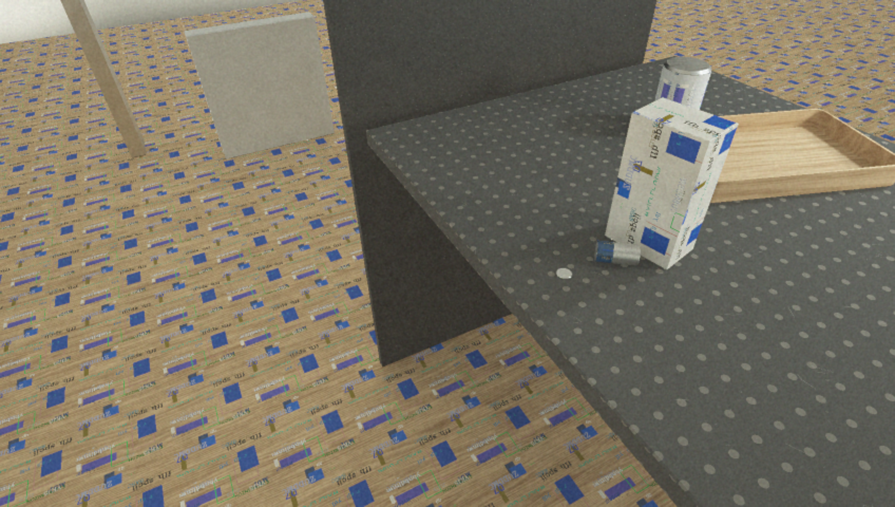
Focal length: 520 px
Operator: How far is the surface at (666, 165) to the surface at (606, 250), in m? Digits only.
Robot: 0.120
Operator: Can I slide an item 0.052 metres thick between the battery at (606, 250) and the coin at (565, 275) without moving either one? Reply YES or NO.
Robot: NO
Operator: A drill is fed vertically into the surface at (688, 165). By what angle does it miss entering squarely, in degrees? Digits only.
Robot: 90
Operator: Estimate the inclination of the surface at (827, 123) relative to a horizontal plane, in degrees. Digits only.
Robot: 90
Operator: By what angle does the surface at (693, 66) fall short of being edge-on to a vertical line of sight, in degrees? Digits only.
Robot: 89
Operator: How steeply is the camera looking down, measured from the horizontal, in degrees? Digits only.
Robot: 40
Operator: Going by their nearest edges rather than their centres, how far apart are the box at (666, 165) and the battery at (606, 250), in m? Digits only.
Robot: 0.007
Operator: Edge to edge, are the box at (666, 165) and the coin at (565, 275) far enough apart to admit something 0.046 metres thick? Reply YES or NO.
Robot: YES
